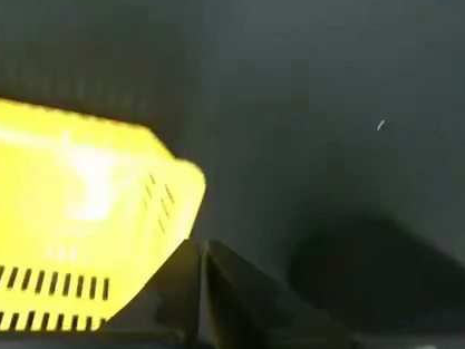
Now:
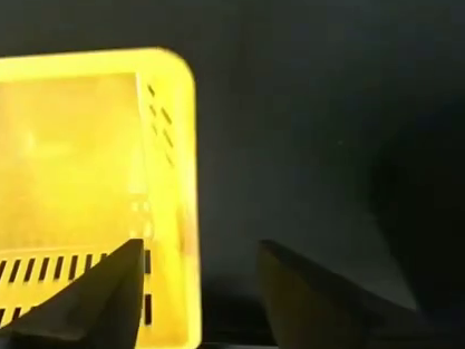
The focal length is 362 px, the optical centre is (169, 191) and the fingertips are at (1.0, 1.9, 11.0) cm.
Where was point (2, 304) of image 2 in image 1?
out of view
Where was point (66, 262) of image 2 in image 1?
[34, 275]
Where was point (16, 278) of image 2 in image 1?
out of view
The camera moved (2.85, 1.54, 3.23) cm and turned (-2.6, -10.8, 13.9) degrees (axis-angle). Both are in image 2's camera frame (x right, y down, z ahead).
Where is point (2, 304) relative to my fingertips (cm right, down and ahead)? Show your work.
Same point in image 1: out of view, so can't triangulate
Depth by eye ≈ 13.7 cm
Right of the camera = (x − centre x) × depth ÷ focal length = (2 − 169) × 13.7 ÷ 362 = -6.3 cm
Down from the camera = (y − centre y) × depth ÷ focal length = (304 − 191) × 13.7 ÷ 362 = 4.3 cm
From the fingertips = (right, down, depth) − fingertips = (-6.3, 4.3, 13.7) − (1.0, 1.9, 11.0) = (-7.3, 2.4, 2.7) cm
Between the fingers? no
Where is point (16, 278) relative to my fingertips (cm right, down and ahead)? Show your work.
Same point in image 1: out of view, so can't triangulate
Depth by eye ≈ 14.8 cm
Right of the camera = (x − centre x) × depth ÷ focal length = (16 − 169) × 14.8 ÷ 362 = -6.3 cm
Down from the camera = (y − centre y) × depth ÷ focal length = (278 − 191) × 14.8 ÷ 362 = 3.6 cm
From the fingertips = (right, down, depth) − fingertips = (-6.3, 3.6, 14.8) − (1.0, 1.9, 11.0) = (-7.3, 1.7, 3.8) cm
Between the fingers? no
